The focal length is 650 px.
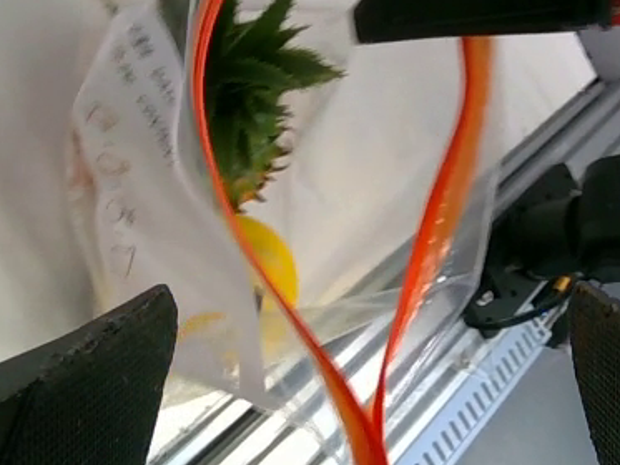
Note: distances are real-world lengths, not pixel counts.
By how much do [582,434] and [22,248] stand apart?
0.481 m

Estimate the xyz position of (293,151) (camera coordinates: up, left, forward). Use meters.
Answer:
(0.056, 0.010, 0.455)

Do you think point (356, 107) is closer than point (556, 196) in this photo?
Yes

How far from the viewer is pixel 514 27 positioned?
0.692 feet

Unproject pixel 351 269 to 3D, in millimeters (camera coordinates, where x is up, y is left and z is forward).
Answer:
(-27, -31, 466)

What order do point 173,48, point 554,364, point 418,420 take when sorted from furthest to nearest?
point 554,364 → point 418,420 → point 173,48

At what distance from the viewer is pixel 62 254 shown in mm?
367

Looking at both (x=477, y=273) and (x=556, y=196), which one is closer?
(x=477, y=273)

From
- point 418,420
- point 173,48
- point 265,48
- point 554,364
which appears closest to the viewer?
point 173,48

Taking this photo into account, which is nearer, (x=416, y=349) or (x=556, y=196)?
(x=416, y=349)

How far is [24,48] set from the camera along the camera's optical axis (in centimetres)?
37.2

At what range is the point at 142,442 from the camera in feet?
0.438

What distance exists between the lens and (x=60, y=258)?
0.366m

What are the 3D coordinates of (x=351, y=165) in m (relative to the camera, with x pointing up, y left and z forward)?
(0.050, -0.032, 0.481)

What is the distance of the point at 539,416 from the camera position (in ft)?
1.773

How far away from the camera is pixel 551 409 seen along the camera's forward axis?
0.550 m

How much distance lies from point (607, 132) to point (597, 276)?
0.868 feet

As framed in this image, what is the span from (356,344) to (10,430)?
378 millimetres

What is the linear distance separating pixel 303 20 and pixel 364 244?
0.170 meters

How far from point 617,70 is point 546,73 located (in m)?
0.166

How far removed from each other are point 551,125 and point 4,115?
19.07 inches

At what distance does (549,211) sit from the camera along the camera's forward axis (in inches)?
20.37

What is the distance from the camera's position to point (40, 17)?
0.379m
